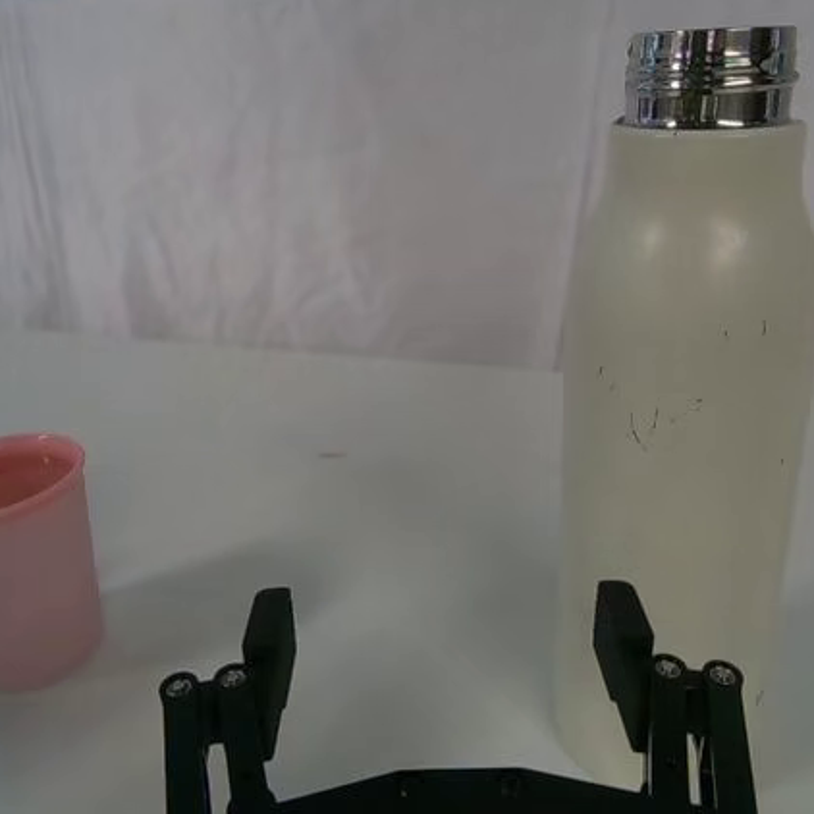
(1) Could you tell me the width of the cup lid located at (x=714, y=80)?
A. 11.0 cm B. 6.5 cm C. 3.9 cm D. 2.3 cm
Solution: D. 2.3 cm
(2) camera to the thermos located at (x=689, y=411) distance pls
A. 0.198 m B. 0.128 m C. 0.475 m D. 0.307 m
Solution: A. 0.198 m
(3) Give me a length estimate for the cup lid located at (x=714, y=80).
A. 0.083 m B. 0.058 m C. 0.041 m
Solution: C. 0.041 m
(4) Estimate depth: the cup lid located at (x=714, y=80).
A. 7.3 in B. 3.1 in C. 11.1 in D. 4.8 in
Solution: A. 7.3 in
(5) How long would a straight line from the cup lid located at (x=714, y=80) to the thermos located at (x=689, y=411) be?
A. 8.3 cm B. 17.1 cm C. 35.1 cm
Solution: A. 8.3 cm
